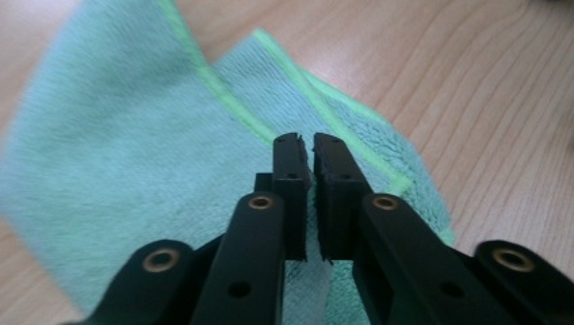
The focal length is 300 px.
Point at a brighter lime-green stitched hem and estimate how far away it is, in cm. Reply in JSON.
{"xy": [401, 183], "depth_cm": 12.9}
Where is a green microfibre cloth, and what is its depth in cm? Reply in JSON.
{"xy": [146, 127], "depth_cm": 13.4}
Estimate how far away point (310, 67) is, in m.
0.158
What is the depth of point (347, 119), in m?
0.143
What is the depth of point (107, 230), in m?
0.113
